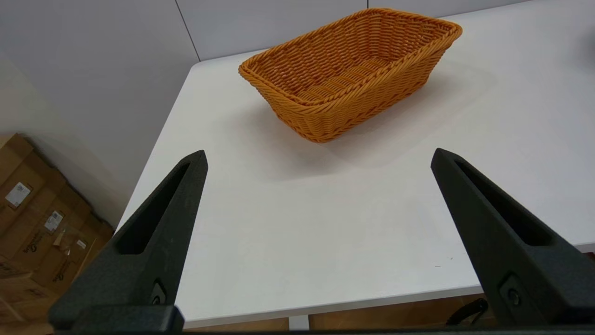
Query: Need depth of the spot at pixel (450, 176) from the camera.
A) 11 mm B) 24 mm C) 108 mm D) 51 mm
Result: C)
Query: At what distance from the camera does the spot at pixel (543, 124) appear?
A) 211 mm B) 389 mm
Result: B)
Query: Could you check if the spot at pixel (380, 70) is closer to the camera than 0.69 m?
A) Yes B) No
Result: A)
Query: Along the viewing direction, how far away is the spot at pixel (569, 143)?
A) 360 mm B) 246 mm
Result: A)
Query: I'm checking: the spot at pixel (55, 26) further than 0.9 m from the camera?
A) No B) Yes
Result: A)
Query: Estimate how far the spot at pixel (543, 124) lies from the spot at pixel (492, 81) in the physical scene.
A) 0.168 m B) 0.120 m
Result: B)
